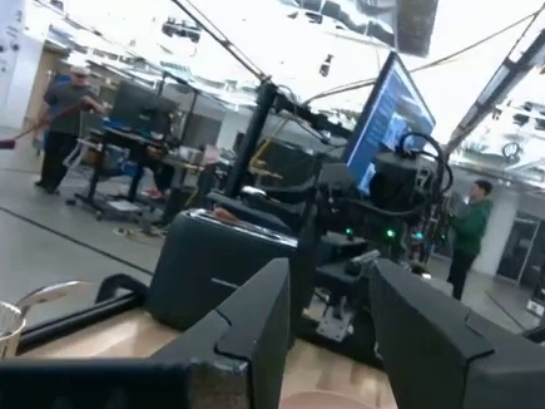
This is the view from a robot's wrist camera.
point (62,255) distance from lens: 3.06 metres
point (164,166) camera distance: 4.74 metres
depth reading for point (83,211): 4.39 metres
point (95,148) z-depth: 4.61 metres
